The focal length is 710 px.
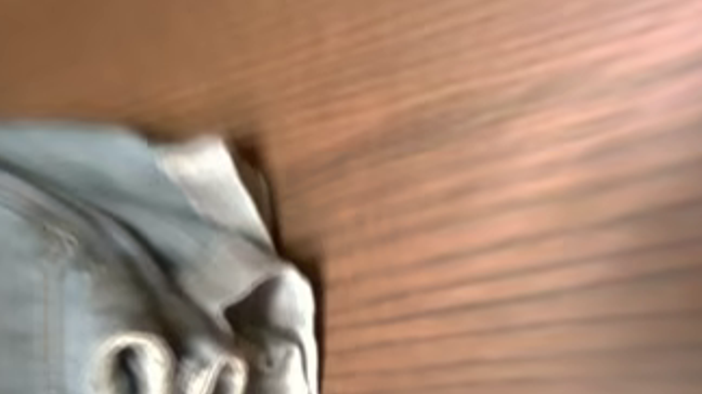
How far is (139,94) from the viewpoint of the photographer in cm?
29.0

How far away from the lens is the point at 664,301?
8.23 inches

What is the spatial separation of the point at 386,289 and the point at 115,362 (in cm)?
9.6

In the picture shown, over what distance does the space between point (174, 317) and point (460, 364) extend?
0.100 metres

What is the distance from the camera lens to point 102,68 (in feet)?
0.975

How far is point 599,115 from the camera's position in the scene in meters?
0.211

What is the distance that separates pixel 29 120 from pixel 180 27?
0.102 meters

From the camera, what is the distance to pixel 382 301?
251mm

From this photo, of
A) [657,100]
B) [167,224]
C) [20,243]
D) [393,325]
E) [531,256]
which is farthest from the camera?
[20,243]

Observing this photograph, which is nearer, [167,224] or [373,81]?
[373,81]

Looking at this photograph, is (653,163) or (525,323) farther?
(525,323)

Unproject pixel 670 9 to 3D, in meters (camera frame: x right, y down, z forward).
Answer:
(0.084, -0.049, 0.200)

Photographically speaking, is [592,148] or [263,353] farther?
[263,353]

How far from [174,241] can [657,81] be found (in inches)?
6.95

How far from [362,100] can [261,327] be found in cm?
9.2

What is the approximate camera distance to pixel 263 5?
25.7cm

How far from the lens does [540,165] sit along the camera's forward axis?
220 mm

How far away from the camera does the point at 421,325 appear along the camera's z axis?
0.245m

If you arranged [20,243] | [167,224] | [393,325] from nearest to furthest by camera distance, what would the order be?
[393,325] → [167,224] → [20,243]

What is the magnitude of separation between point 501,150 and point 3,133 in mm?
233

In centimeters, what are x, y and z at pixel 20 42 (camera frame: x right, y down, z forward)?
(-15.3, -7.2, 31.9)

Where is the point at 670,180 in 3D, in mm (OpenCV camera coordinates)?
(88, -4, 205)

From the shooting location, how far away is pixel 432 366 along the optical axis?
24.5 centimetres
